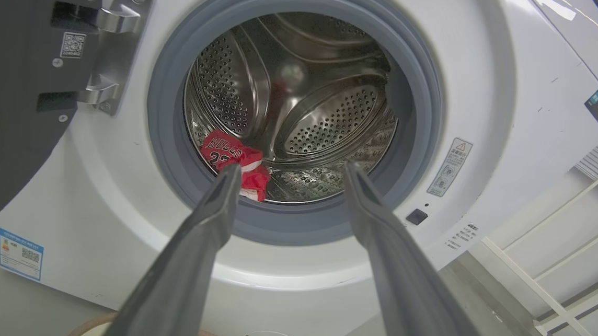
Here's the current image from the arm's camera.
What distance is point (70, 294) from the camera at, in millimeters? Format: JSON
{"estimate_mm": 448}
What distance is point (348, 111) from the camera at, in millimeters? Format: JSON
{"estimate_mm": 714}
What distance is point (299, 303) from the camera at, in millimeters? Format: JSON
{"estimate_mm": 453}
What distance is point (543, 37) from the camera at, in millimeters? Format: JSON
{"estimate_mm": 235}
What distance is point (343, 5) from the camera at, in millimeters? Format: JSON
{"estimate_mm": 232}
